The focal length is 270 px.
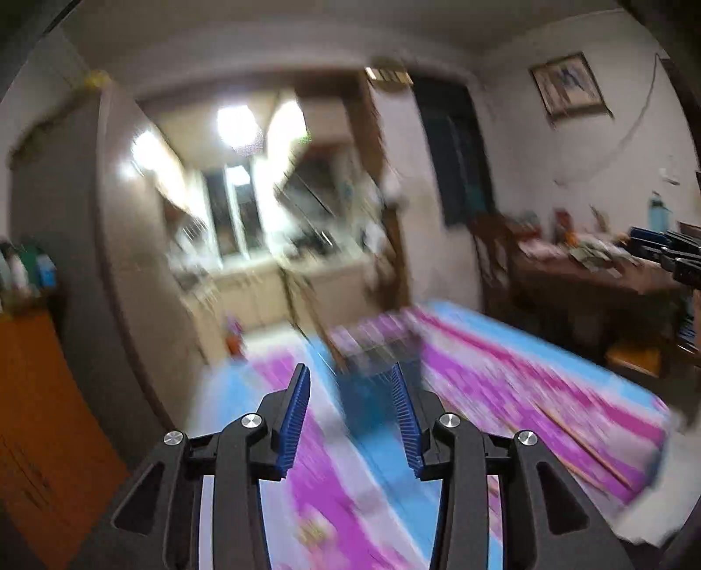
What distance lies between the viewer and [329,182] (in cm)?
234.6

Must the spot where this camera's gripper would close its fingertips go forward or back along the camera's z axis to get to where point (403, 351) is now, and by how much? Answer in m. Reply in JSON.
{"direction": "forward", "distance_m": 0.230}

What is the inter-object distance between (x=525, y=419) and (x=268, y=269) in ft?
9.979

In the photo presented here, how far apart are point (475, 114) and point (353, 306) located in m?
2.115

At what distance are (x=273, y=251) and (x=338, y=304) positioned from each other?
2.035 meters

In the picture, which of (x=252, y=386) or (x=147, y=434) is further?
(x=147, y=434)

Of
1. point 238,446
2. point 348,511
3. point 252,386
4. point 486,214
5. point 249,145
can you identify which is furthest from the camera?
point 249,145

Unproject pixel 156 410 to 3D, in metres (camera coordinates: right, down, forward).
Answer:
(-0.640, 0.368, 0.669)

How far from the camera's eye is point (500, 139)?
187.0 cm

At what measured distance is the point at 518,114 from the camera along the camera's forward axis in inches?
63.30

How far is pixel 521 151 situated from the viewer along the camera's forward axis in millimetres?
1774

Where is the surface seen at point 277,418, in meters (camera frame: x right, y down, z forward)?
(-0.024, 0.040, 0.082)

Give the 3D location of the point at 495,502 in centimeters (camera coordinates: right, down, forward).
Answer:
(17.2, 24.1, 21.6)

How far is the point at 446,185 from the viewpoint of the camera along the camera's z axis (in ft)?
5.959

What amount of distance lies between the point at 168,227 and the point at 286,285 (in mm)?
1777

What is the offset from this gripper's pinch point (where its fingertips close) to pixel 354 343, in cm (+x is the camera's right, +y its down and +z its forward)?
(0.7, 3.1, 26.2)

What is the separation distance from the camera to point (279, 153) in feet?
7.804

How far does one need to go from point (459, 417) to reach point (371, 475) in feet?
1.027

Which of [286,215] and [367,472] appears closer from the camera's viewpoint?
[367,472]

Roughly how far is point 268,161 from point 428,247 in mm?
2472

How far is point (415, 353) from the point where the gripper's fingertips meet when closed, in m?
0.261

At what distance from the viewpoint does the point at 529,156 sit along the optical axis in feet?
5.657

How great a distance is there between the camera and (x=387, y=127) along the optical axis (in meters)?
1.483

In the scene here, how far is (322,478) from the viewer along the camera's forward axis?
319mm

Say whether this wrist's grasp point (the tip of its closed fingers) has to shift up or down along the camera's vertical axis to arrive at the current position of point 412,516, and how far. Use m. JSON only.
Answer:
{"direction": "down", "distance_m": 0.220}

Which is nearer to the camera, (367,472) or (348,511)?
(348,511)

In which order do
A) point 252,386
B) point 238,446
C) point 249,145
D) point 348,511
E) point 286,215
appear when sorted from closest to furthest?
1. point 238,446
2. point 348,511
3. point 252,386
4. point 249,145
5. point 286,215
